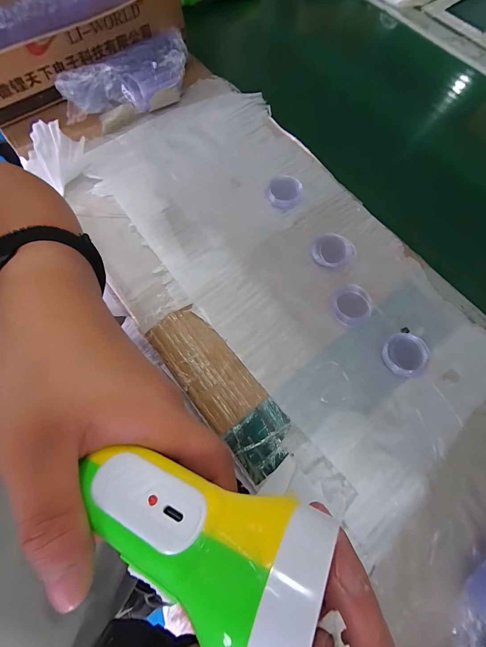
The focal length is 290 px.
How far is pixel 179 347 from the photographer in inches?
13.42

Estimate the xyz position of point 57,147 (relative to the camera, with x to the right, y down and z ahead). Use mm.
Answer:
(-243, -234, 387)

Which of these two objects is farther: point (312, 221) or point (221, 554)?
point (312, 221)

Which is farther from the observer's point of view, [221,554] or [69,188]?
[69,188]

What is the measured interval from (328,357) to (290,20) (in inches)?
33.21

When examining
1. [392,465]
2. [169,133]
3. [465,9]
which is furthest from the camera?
[465,9]

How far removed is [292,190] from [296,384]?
0.846 ft

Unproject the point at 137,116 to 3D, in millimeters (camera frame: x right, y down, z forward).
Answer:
(-162, -322, 446)

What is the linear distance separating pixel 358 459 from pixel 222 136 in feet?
1.55

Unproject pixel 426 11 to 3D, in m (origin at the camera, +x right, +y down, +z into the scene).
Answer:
(0.352, -0.598, 0.512)

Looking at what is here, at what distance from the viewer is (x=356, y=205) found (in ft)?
1.28

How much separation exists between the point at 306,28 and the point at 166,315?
782mm

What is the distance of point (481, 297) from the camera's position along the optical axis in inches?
25.99

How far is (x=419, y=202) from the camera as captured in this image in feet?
2.20

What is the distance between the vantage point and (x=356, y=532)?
27.8 cm

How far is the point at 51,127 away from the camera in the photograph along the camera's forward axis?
1.242ft

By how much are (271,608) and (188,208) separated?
398 millimetres

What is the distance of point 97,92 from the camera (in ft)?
1.37

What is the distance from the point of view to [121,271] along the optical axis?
37.2 cm

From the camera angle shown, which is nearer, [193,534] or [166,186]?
[193,534]

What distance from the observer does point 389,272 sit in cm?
35.7

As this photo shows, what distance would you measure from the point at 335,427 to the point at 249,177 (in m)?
0.35

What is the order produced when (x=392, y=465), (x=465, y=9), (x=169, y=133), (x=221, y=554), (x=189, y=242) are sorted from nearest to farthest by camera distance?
(x=221, y=554), (x=392, y=465), (x=189, y=242), (x=169, y=133), (x=465, y=9)
